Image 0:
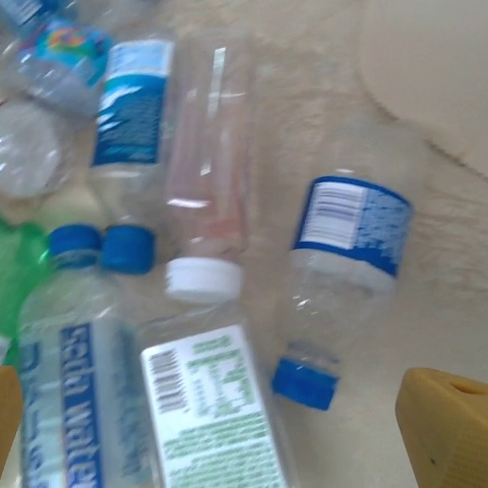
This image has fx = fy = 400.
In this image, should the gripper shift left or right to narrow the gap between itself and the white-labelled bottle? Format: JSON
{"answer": "right"}

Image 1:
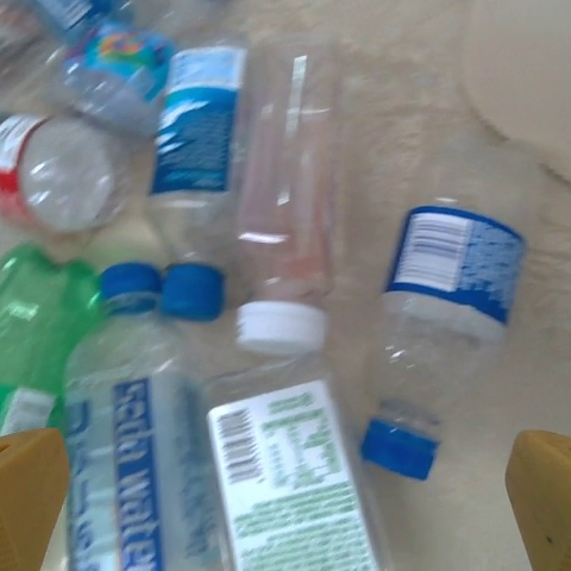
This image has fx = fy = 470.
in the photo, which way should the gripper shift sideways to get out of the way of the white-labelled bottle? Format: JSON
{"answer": "left"}

